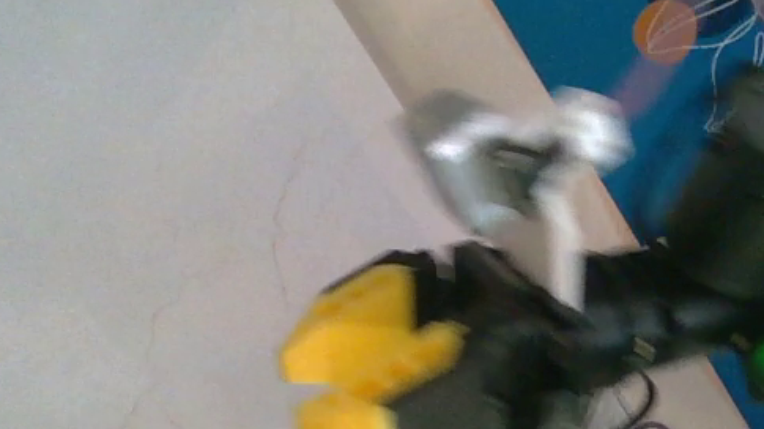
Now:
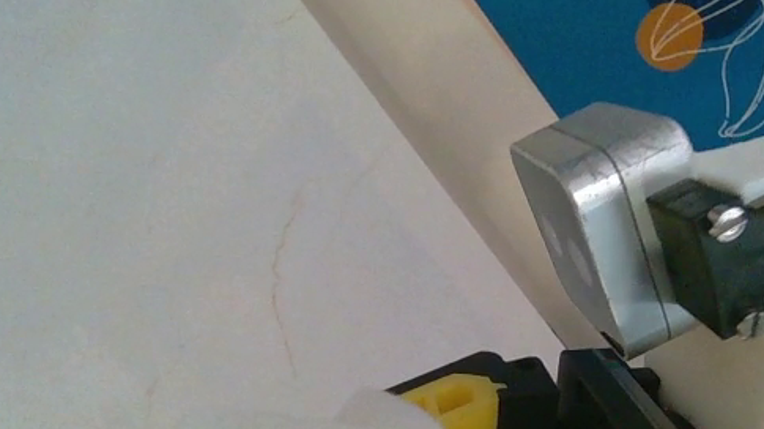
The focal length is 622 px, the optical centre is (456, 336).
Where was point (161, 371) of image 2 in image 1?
[163, 303]
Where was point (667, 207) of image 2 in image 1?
moved
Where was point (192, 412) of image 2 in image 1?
[192, 345]
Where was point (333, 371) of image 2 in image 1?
hidden
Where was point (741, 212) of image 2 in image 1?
moved
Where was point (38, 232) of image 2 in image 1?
[51, 158]
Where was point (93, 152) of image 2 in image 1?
[107, 88]
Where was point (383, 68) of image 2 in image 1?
[386, 42]
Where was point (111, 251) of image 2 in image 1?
[120, 184]
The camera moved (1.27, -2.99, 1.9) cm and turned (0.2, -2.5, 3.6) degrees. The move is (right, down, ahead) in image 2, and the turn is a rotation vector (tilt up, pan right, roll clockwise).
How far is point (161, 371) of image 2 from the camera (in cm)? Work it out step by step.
In image 1: (163, 303)
Lens distortion: small
Without the rotation = (163, 303) rotated by (-0.2, 2.5, -3.6) degrees = (194, 323)
Parallax in y = 323 - 371 = -48 px
Pixels from centre = 323 - 336 = -13 px
Depth = (focal length · move down - pixels from centre · move ahead) / parallax = (622 · (-2.99) - (-13) · 1.9) / (-48) = (-1859.78 - (-24.7)) / (-48) = -1835.08 / (-48) = 38.2 cm
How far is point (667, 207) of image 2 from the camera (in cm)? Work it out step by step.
In image 1: it moved, so can't triangulate
Estimated depth ≈ 11.3 cm
